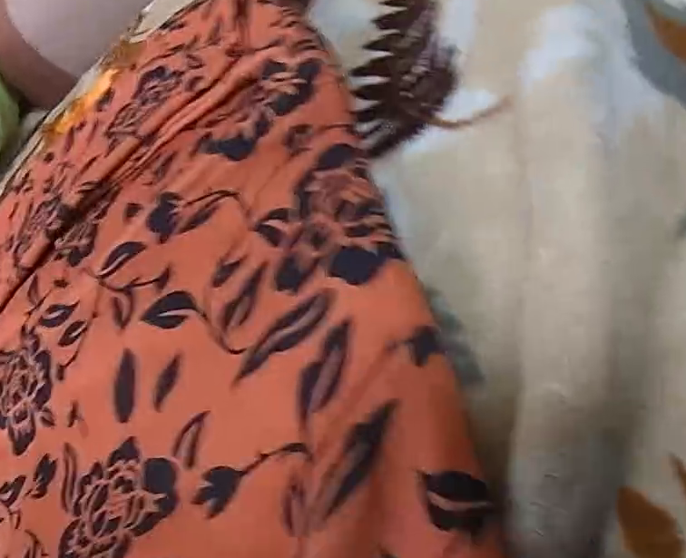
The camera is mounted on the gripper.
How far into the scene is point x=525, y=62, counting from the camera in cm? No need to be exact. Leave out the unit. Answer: 17
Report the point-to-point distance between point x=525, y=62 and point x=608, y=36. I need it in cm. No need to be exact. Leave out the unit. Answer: 3
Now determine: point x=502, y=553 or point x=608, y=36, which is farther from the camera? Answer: point x=608, y=36
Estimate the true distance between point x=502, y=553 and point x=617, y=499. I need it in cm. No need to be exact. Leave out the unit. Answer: 3
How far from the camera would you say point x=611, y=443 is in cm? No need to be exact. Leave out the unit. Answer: 12
